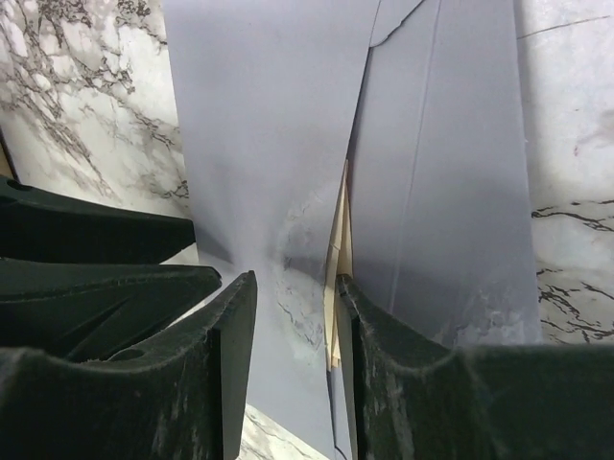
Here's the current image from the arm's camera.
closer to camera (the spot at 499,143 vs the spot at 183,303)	The spot at 499,143
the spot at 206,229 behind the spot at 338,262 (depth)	5 centimetres
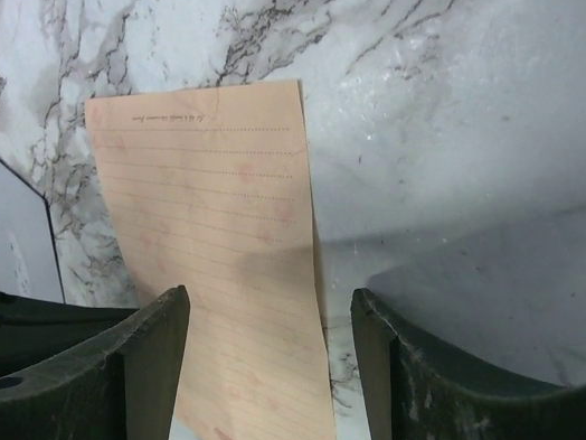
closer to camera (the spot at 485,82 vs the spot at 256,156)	The spot at 485,82
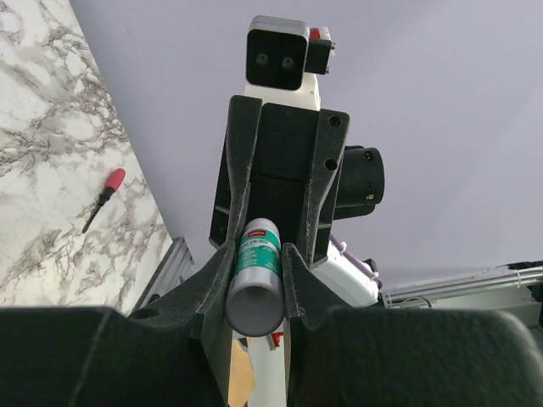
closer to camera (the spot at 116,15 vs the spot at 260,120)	The spot at 260,120
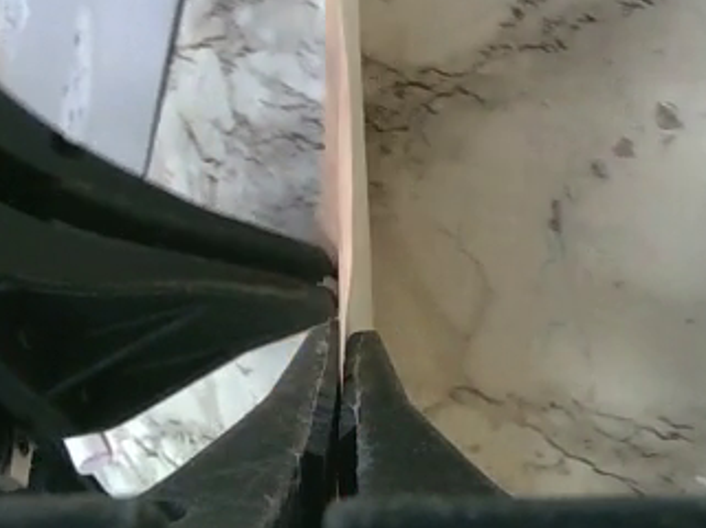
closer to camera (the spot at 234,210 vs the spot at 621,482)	The spot at 621,482
